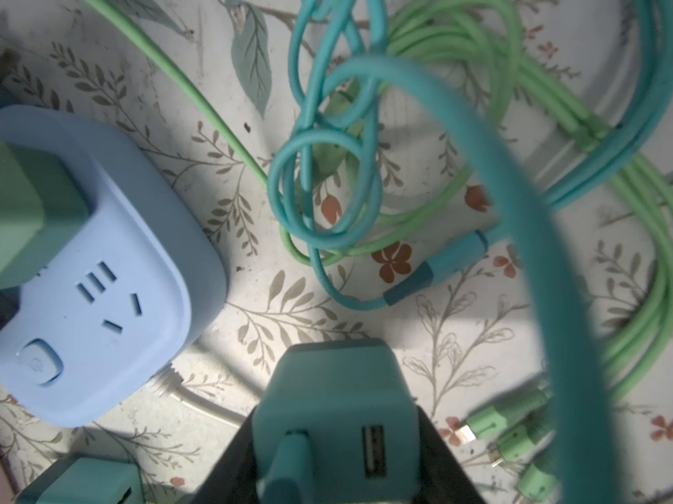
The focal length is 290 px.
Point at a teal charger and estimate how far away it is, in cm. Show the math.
Position in the image: (335, 441)
Edges: (252, 435), (417, 418)
Apparent size = √((417 - 252)² + (435 - 418)²) = 166 px
True size ≈ 3.9 cm
Depth = focal length · true size / apparent size = 290 · 3.9 / 166 = 6.8 cm
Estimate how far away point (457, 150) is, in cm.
10.9
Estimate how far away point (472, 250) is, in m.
0.109
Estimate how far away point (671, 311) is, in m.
0.105
